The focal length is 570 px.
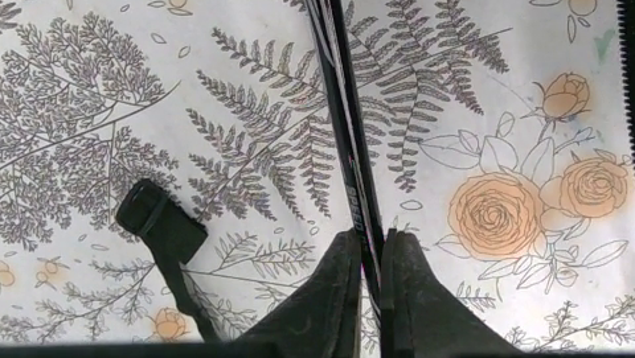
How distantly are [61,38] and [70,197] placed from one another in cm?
7.6

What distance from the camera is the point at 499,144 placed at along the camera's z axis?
0.224 meters

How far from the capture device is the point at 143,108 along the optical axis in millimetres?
262

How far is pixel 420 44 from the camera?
0.720 ft

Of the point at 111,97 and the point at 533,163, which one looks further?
the point at 111,97

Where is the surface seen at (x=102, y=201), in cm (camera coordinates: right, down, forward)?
(-10.1, 1.1, 28.6)

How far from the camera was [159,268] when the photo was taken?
11.25 inches

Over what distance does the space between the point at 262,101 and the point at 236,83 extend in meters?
0.013

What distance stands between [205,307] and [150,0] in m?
0.146

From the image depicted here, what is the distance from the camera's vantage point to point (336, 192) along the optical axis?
251mm

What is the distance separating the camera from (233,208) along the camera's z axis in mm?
267

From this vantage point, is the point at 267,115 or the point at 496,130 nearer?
the point at 496,130

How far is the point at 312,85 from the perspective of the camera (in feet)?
0.778

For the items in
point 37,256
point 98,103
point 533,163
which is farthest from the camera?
point 37,256

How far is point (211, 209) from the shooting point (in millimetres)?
271

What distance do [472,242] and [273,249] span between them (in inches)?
3.62

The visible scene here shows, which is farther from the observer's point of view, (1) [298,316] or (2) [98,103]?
(2) [98,103]

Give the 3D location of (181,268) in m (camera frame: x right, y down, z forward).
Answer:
(-0.064, 0.043, 0.284)

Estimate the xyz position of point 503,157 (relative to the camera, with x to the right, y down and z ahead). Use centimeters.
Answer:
(7.6, -0.9, 22.5)

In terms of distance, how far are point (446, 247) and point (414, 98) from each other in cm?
6.8

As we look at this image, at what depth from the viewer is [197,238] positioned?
274mm

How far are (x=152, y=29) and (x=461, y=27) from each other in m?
0.129

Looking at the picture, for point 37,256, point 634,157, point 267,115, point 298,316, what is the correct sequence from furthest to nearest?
1. point 37,256
2. point 267,115
3. point 634,157
4. point 298,316
